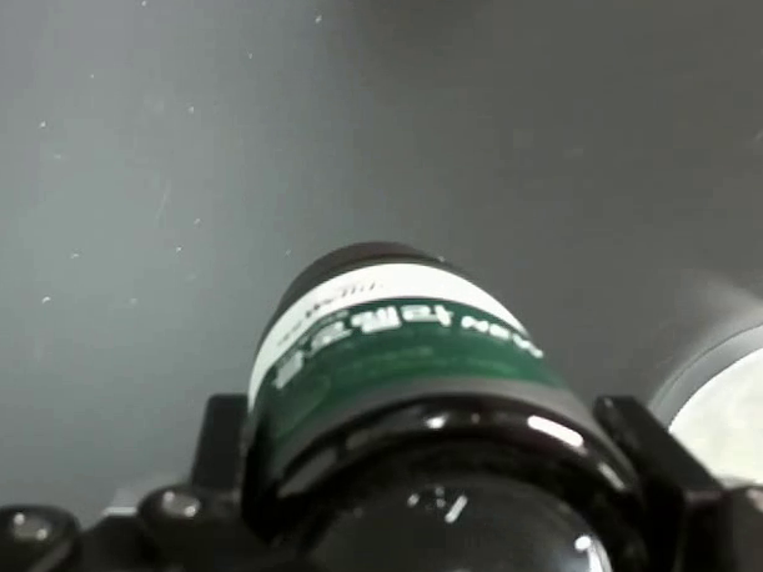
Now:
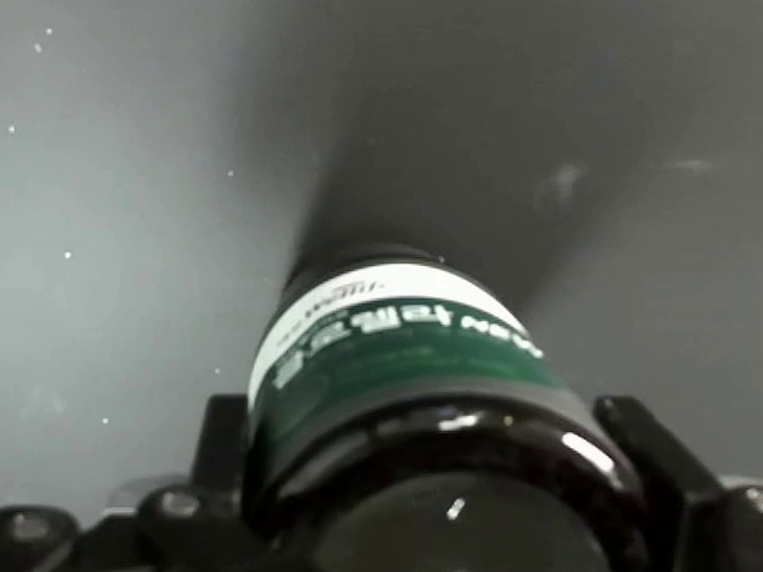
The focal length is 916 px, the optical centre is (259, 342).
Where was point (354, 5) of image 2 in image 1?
out of view
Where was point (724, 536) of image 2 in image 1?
on the gripper
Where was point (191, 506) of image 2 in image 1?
on the gripper
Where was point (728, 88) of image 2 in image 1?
out of view
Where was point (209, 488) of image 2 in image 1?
on the gripper
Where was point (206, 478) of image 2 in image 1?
on the gripper
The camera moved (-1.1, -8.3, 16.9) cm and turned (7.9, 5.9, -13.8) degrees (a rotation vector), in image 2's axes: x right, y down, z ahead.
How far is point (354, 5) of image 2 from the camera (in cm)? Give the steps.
Match in image 1: out of view, so can't triangulate
Depth ≈ 21.9 cm
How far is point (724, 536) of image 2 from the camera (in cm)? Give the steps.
Match in image 1: it moves with the camera, so can't triangulate
Depth ≈ 11.3 cm
